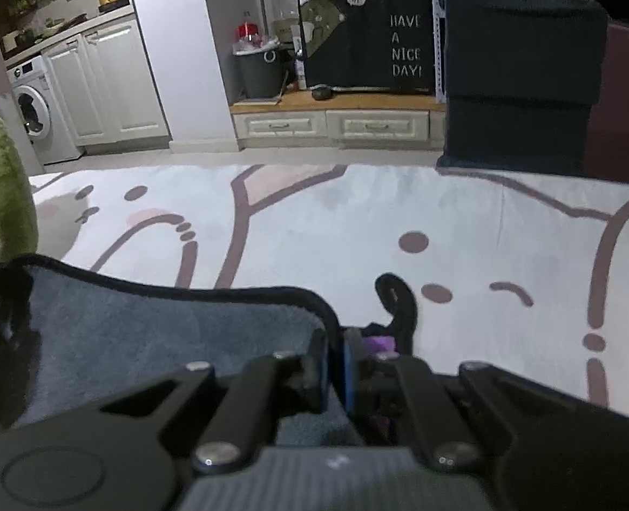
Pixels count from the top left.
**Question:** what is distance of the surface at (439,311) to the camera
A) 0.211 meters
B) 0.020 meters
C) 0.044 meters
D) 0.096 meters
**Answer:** A

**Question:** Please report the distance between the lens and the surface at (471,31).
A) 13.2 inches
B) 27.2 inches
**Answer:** B

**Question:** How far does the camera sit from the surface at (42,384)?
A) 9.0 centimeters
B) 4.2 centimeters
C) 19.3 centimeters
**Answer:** C

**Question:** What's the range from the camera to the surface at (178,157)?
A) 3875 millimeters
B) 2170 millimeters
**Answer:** B

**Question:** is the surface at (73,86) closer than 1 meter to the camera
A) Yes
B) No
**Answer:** B

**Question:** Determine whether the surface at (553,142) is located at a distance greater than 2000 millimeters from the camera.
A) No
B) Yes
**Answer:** A

